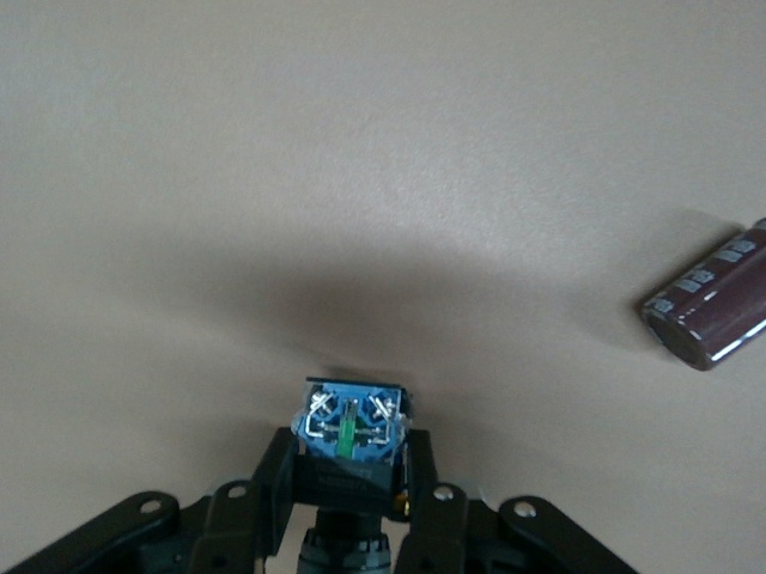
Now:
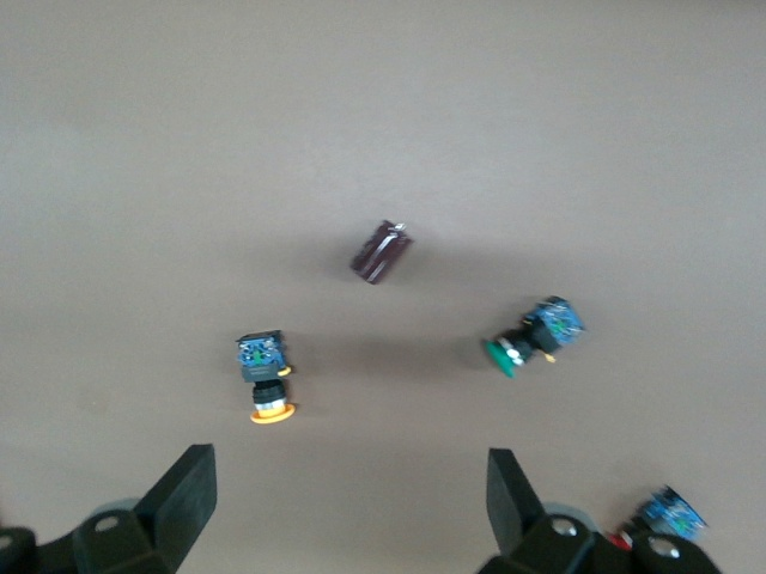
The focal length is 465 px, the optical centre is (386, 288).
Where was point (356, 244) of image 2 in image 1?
[654, 262]
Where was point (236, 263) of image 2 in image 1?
[360, 242]
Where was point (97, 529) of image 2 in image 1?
on the gripper
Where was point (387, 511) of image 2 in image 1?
out of view
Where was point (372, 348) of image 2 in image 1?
[620, 504]
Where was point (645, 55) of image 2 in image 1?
out of view
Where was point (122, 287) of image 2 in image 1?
[77, 236]
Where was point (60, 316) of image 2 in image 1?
out of view
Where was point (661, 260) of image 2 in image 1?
out of view
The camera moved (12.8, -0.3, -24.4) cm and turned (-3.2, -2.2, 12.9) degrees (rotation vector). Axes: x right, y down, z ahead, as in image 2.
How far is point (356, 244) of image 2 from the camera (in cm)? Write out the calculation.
In image 1: (654, 262)
Lens distortion: small
Corrected for the turn = (654, 262) rotated by (3.2, 2.2, -12.9) degrees = (665, 172)
Disparity in x = 665 − 356 = 309 px
Pixels from centre = 665 − 386 = 279 px
Depth = (focal length × move right − pixels from centre × move ahead) ÷ disparity = (465 × 12.8 − 279 × (-24.4)) ÷ 309 = (5952 − (-6807.6)) ÷ 309 = 12759.6 ÷ 309 = 41.3 cm
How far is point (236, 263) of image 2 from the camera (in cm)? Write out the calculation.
In image 1: (360, 242)
Lens distortion: small
Corrected for the turn = (360, 242) rotated by (3.2, 2.2, -12.9) degrees = (365, 221)
Disparity in x = 365 − 236 = 129 px
Pixels from centre = 365 − 386 = -21 px
Depth = (focal length × move right − pixels from centre × move ahead) ÷ disparity = (465 × 12.8 − (-21) × (-24.4)) ÷ 129 = (5952 − 512.4) ÷ 129 = 5439.6 ÷ 129 = 42.2 cm
